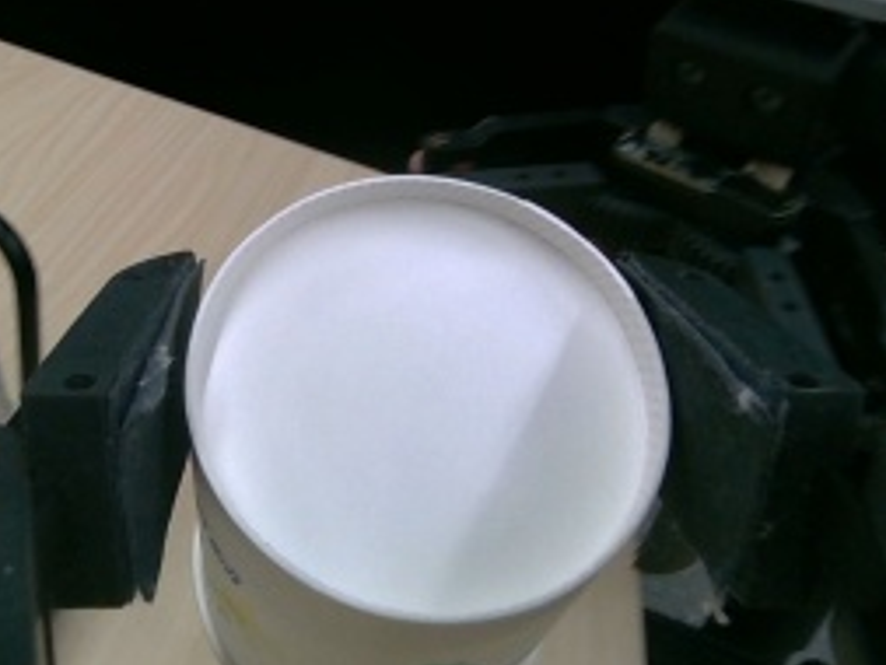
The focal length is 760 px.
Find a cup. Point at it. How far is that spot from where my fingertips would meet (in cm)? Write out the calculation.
Where the fingertips would meet: pixel (398, 309), depth ≈ 11.4 cm
Cup: pixel (428, 390), depth ≈ 8.2 cm
Forward = object depth − fingertip depth = 8.2 − 11.4 = -3.2 cm
Right of the fingertips ≈ 0.1 cm
Down from the fingertips ≈ 0.7 cm
Total distance = √(forward² + right² + down²) = √((-3.2)² + 0.1² + 0.7²) = 3.3 cm
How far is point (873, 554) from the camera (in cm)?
6.4
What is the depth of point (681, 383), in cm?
8.3
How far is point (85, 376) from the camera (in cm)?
7.1
